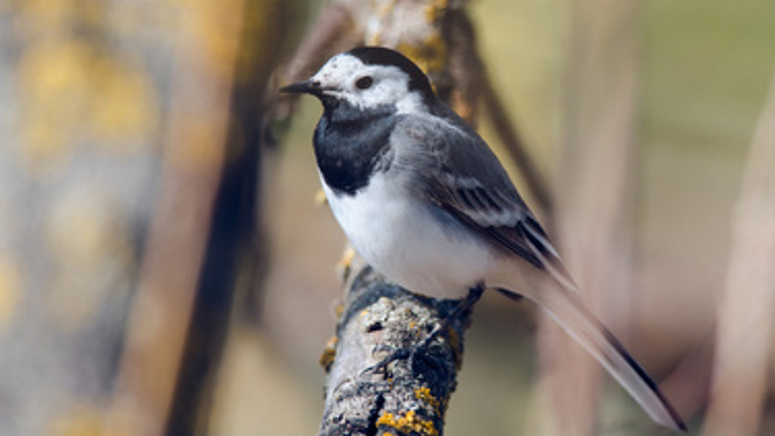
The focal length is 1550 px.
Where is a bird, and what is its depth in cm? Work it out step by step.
Location: (445, 203)
Opposite edges: (313, 75), (685, 426)
Size in pixels = √((685 − 313)² + (426 − 75)²) = 511 px
True size ≈ 16.5 cm
Distance from the camera = focal length × true size / size in pixels = 1550 × 16.5 / 511 = 50.0 cm
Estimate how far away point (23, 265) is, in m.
0.483
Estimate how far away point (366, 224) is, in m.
0.481
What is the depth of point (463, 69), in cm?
53.9
